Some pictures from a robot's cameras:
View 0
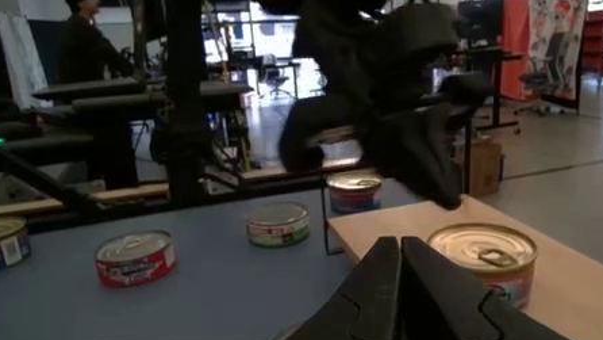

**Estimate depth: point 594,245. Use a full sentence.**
The depth at point 594,245 is 2020 millimeters.

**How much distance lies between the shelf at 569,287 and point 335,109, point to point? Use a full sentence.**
The real-world distance between the shelf at 569,287 and point 335,109 is approximately 248 millimeters.

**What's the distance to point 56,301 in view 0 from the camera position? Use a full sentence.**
Along the camera's viewing axis, point 56,301 in view 0 is 498 millimeters out.

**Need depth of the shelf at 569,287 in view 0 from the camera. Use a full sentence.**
Along the camera's viewing axis, the shelf at 569,287 in view 0 is 340 millimeters out.

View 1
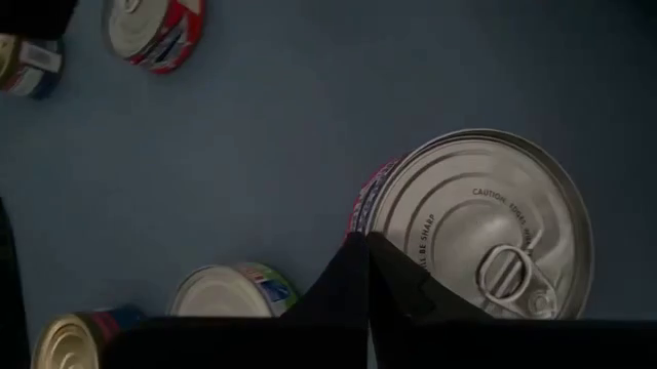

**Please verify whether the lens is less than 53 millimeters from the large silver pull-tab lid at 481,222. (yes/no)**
no

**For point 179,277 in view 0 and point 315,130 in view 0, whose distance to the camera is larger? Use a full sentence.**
Of point 179,277 in view 0 and point 315,130 in view 0, the more remote from the camera is point 179,277 in view 0.

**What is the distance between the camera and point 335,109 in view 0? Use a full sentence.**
Point 335,109 in view 0 has a depth from the camera of 305 millimeters.

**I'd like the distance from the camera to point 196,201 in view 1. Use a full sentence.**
The depth of point 196,201 in view 1 is 248 millimeters.

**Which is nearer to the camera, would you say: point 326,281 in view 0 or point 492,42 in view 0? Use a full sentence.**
Of point 326,281 in view 0 and point 492,42 in view 0, the lower depth value goes to point 326,281 in view 0.

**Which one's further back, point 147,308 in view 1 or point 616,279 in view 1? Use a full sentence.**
As for point 147,308 in view 1 and point 616,279 in view 1, the farther away is point 147,308 in view 1.

